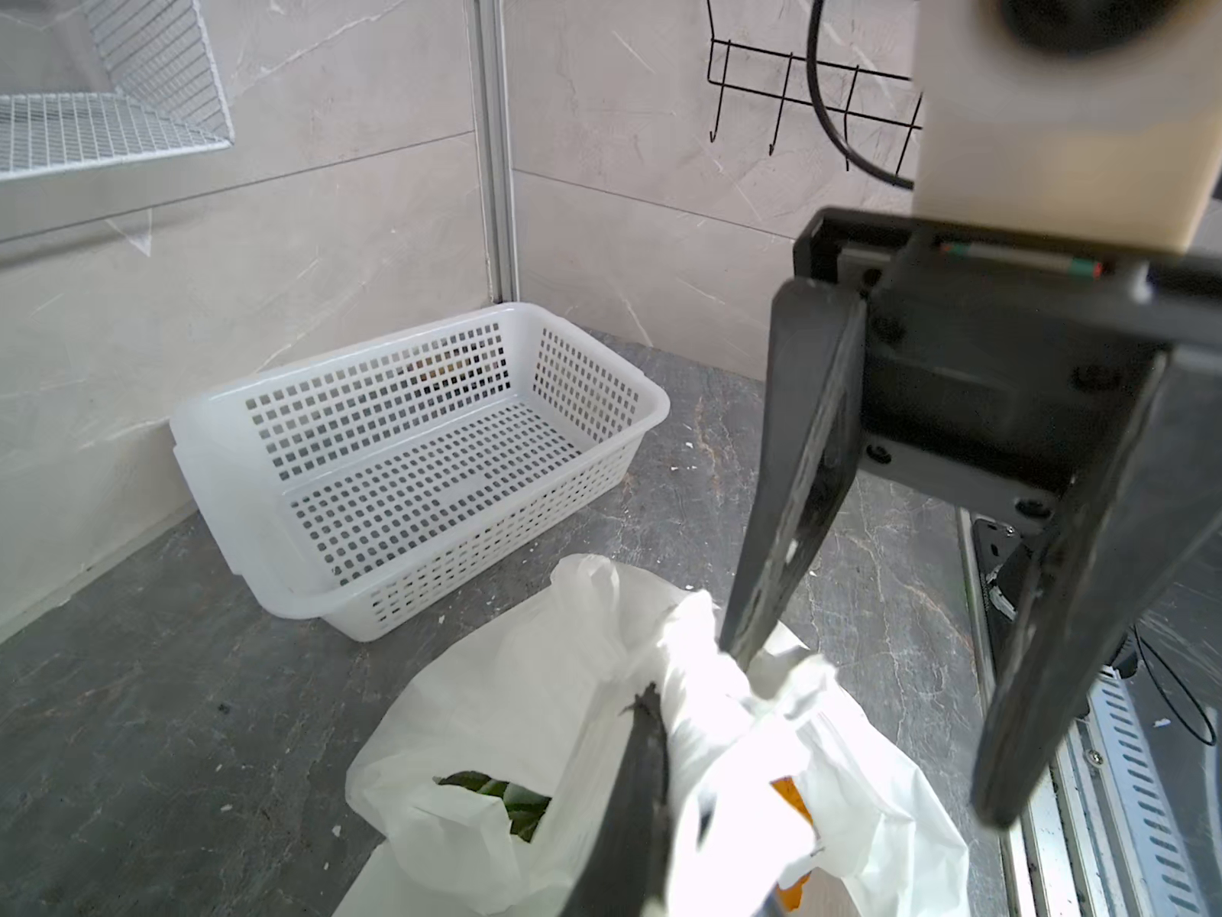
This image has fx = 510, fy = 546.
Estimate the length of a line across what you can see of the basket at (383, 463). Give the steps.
Actual span: about 34.7 cm
Edges: (222, 551), (607, 348)
Span in pixels = sqrt((607 - 222)^2 + (551 - 348)^2) = 435 px
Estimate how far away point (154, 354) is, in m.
0.427
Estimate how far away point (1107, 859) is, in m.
0.357
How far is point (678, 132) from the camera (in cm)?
67.2
